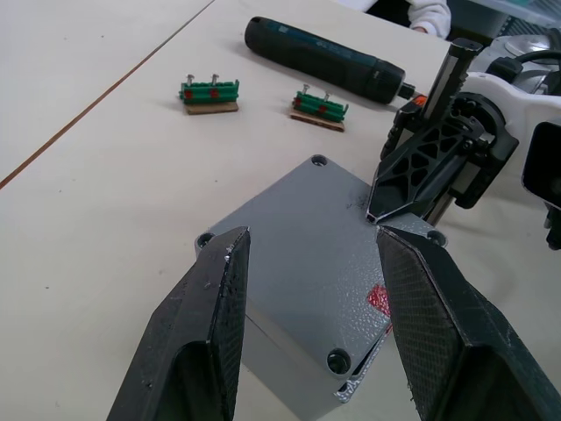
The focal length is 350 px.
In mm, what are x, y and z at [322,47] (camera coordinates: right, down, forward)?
(40, -159, 341)

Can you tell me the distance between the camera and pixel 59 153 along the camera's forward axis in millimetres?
207

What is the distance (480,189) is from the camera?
0.589 ft

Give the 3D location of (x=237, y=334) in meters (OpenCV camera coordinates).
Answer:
(-0.009, 0.027, 0.075)

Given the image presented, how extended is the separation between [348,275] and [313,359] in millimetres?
34

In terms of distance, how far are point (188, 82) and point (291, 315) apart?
0.21 m

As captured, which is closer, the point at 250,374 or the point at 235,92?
the point at 250,374

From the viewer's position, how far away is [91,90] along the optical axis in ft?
0.84

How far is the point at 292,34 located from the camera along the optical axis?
343 millimetres

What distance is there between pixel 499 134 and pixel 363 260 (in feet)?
0.37

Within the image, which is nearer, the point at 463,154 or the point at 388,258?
the point at 388,258

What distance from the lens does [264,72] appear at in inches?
13.36

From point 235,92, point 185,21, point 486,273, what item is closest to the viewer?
point 486,273

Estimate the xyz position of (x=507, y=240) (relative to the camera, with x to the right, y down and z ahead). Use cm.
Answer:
(16.7, 2.3, 25.4)

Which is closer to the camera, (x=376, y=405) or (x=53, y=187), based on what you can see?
(x=376, y=405)

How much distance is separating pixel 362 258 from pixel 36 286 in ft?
0.46

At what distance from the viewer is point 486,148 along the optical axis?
0.17 metres

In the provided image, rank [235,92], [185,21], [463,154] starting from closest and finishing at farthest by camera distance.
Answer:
1. [463,154]
2. [235,92]
3. [185,21]

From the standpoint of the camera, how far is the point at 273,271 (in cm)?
12.3

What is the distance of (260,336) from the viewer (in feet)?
0.40

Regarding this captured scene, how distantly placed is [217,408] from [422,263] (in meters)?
0.05

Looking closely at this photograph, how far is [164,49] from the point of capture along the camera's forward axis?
0.32m

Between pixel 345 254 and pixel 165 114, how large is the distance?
19.0cm
